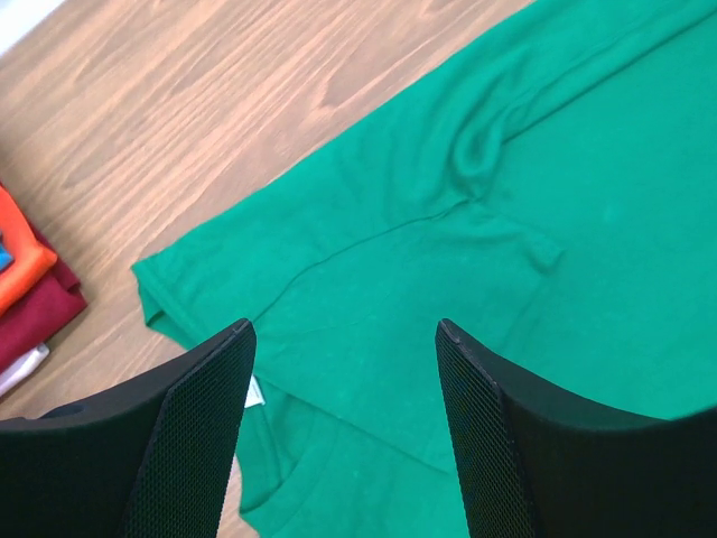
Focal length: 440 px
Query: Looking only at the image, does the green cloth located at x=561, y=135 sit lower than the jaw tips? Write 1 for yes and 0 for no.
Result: 0.
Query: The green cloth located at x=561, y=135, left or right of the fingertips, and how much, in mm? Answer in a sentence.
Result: The side-to-side move that centers the gripper on the green cloth located at x=561, y=135 is 145 mm to the right.
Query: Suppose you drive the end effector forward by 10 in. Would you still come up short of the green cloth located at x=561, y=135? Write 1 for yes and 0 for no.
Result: 0
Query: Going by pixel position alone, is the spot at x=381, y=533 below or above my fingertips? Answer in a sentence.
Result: The spot at x=381, y=533 appears below the fingertips in the image.
